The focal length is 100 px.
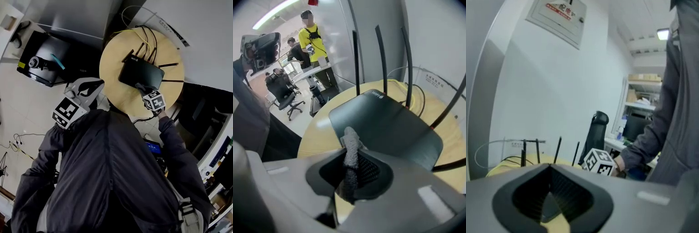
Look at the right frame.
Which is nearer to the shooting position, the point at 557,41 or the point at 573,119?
the point at 557,41

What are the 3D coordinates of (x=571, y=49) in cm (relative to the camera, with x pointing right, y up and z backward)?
(-5.2, 51.8, -69.4)

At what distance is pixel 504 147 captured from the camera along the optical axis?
1.583 ft

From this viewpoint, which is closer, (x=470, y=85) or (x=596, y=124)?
(x=470, y=85)

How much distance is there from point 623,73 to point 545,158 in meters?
1.881

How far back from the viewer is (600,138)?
1313 mm

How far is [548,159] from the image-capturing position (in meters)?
0.617

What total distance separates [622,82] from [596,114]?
3.194 feet

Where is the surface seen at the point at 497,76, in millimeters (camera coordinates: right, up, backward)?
(-542, 279, -472)

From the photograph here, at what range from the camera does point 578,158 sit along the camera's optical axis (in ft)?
3.389

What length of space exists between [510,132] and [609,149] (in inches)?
66.26

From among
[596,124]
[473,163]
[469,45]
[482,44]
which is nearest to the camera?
[469,45]

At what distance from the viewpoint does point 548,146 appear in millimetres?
732

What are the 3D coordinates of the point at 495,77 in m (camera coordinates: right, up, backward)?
(-0.563, 0.279, -0.473)

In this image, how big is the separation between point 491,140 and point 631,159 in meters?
0.720

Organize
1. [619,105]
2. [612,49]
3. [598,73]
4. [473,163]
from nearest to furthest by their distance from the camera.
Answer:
1. [473,163]
2. [598,73]
3. [612,49]
4. [619,105]

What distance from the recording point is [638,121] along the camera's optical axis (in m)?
1.552

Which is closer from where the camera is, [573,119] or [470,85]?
[470,85]

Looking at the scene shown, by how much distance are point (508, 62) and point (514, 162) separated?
1.914 ft

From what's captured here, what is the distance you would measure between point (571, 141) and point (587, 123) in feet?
0.774

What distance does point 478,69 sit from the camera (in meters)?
0.391

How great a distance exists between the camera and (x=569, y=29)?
0.634 metres

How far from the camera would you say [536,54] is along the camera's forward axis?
1.706 ft
